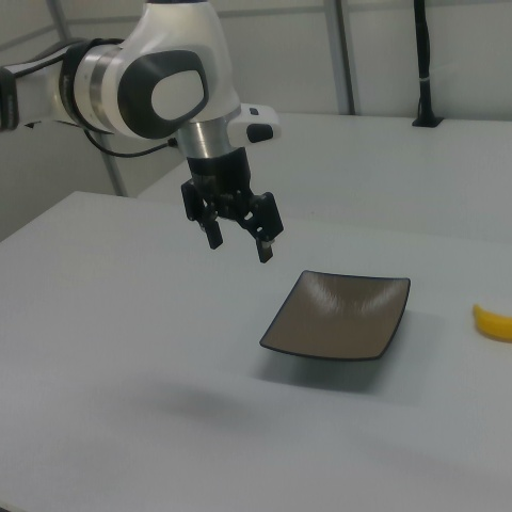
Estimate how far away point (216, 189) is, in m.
0.820
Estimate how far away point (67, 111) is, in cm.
71.9
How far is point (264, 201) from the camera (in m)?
0.830
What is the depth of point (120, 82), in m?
0.657
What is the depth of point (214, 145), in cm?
78.1
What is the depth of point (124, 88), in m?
0.657
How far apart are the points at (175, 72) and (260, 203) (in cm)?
20.6
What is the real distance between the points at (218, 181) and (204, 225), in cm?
11.6
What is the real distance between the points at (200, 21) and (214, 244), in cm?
33.1
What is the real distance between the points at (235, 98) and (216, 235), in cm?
22.5
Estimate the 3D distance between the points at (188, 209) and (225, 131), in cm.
17.4
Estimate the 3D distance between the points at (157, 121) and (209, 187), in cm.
15.2
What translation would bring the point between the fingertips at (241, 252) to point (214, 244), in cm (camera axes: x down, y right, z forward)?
-1.1, -4.1, 1.5
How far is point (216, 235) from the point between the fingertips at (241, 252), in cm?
4.7
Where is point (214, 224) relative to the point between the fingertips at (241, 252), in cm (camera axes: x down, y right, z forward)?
-4.0, -3.9, 0.5
